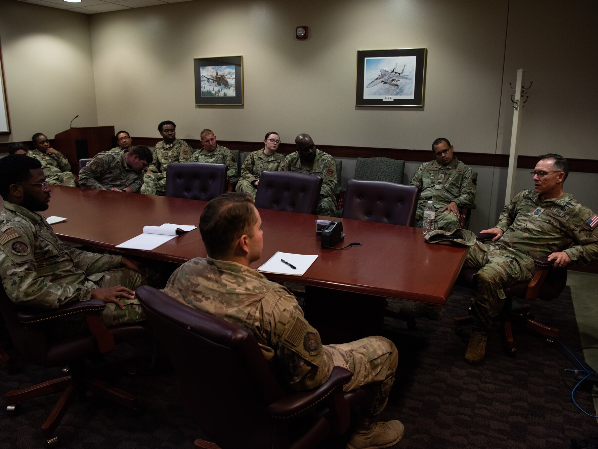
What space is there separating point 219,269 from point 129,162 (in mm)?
3451

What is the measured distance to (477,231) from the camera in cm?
489

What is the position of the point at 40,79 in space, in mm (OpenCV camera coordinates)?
(-3425, -1925, 6313)

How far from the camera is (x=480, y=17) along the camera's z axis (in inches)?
178

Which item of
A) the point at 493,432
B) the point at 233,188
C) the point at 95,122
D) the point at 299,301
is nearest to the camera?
the point at 493,432

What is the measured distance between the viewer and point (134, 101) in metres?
6.73

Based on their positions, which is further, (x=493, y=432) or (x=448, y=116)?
(x=448, y=116)

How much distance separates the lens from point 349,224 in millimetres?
2920

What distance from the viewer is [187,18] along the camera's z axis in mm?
6056

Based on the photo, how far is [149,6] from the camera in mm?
6254

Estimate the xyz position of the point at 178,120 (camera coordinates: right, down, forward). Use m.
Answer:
(-1.63, -1.41, 6.41)

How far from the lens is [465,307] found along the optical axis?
11.6 ft

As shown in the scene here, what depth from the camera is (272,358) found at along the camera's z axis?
1.40 metres

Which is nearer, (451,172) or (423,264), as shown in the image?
(423,264)

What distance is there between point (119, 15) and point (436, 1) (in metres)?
4.34

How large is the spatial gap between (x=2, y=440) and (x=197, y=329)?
5.10 feet

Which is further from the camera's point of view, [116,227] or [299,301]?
[299,301]

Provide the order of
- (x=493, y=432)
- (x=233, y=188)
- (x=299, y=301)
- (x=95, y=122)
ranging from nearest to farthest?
(x=493, y=432) < (x=299, y=301) < (x=233, y=188) < (x=95, y=122)

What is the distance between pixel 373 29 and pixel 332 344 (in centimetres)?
405

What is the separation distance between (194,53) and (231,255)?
528 centimetres

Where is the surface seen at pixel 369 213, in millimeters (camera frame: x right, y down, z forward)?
(488, -77, 3246)

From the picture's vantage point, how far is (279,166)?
5101 mm

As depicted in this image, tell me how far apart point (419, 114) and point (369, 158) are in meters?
0.71
